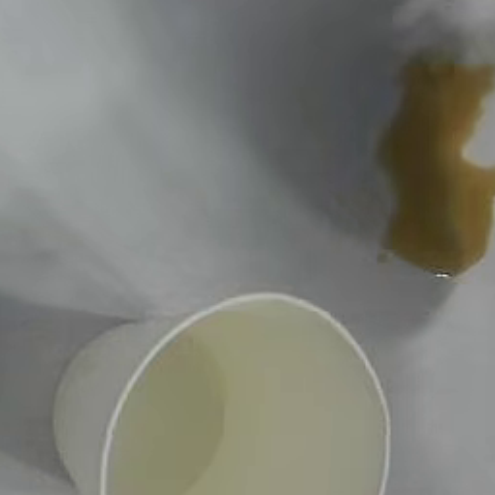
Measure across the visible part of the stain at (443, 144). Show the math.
Actual size: about 7.9 cm
Endpoints: (438, 57), (452, 275)
Size in the image = sqrt((452 - 438)^2 + (275 - 57)^2) = 218 px
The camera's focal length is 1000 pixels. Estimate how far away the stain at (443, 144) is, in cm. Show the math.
Distance = focal length * actual size / size in the image = 1000 * 7.9 / 218 = 36.2 cm
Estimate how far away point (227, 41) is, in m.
0.333
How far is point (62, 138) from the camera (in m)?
0.307
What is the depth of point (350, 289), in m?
0.341
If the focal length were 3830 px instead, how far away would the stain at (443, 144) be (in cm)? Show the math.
Distance = focal length * actual size / size in the image = 3830 * 7.9 / 218 = 138.8 cm
